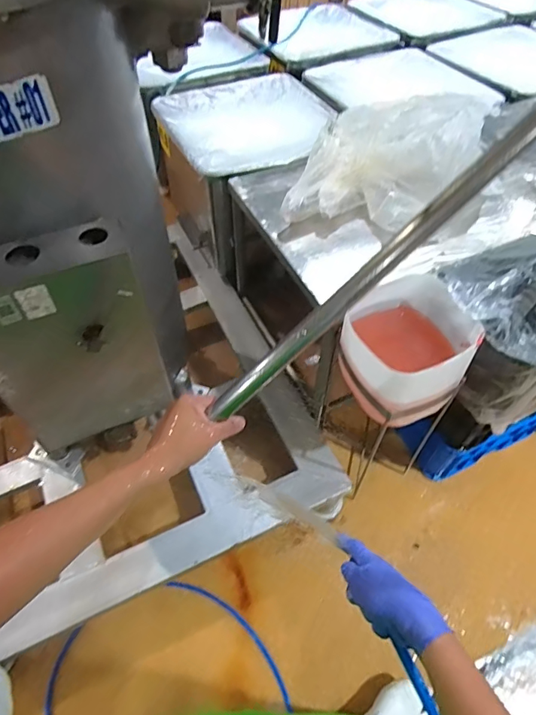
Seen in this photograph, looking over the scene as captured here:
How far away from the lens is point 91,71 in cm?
76.4

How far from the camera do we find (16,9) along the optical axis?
59.5 cm

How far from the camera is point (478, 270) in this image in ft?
3.863

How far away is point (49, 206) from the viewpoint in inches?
34.79

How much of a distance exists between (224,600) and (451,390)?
93.4cm

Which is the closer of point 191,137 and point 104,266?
point 104,266

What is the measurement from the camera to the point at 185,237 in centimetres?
209.0

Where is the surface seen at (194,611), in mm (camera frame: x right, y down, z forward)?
(-225, 777, 1386)

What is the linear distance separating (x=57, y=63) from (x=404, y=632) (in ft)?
2.899

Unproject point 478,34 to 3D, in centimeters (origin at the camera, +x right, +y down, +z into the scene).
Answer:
(104.6, -160.1, 224.2)

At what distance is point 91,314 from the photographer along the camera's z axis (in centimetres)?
86.8

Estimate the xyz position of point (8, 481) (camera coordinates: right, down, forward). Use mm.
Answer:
(-838, 398, 1457)

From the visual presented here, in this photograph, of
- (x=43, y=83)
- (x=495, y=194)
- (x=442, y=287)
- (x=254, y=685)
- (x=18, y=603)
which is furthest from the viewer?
(x=495, y=194)

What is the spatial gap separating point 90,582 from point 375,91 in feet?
7.002

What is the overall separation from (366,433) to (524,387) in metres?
0.705

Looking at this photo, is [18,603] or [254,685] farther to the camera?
[254,685]

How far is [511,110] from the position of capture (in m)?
1.854

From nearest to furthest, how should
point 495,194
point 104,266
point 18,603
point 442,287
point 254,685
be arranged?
1. point 18,603
2. point 104,266
3. point 442,287
4. point 254,685
5. point 495,194

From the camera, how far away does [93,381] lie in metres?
0.994

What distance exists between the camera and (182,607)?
4.555 ft

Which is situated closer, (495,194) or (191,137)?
(495,194)

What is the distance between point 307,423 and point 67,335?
2.861ft

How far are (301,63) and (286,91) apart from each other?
0.294m
